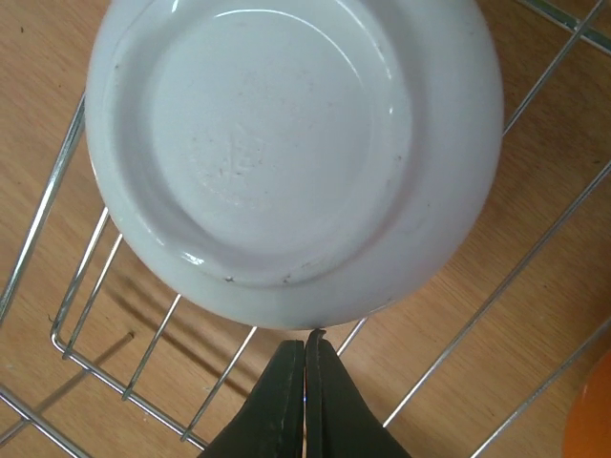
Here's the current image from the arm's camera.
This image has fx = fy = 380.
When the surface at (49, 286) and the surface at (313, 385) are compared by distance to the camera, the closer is the surface at (313, 385).
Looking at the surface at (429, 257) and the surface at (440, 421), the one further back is the surface at (440, 421).
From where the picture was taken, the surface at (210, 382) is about 0.176 m away.
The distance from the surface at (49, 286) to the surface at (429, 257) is 0.188 m.
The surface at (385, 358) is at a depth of 0.157 m.
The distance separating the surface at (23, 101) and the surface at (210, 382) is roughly 0.155 m.
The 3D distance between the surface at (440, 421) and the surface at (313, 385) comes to 0.116 m.
